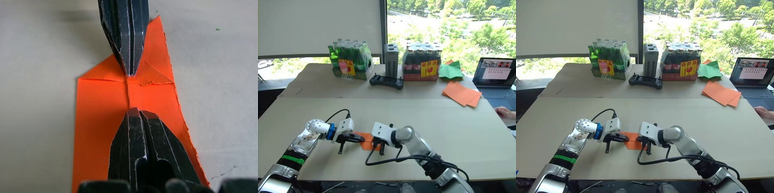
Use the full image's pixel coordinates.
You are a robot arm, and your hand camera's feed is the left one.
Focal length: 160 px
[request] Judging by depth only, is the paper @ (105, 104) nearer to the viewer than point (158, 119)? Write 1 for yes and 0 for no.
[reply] 0
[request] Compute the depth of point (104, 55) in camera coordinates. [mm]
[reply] approx. 125 mm
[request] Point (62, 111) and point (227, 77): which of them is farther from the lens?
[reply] point (227, 77)
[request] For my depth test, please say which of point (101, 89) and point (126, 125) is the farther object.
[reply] point (101, 89)
